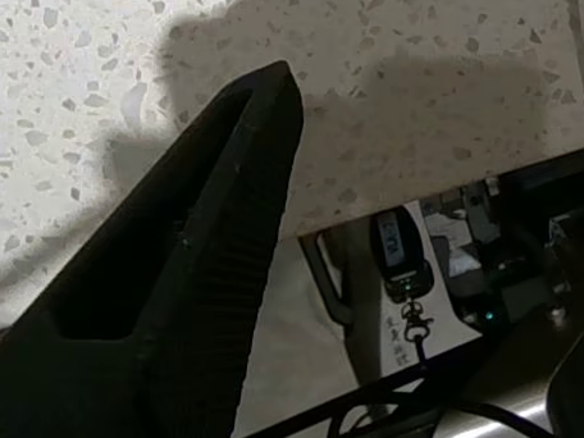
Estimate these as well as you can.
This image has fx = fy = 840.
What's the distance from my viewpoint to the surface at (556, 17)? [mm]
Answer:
It's about 214 mm away.
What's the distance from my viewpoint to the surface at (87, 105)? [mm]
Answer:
It's about 232 mm away.
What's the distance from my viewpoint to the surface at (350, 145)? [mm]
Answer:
It's about 233 mm away.
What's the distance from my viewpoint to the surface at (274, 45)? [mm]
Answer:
It's about 221 mm away.
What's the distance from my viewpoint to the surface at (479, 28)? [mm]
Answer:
It's about 217 mm away.
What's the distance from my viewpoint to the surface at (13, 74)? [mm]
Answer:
It's about 229 mm away.
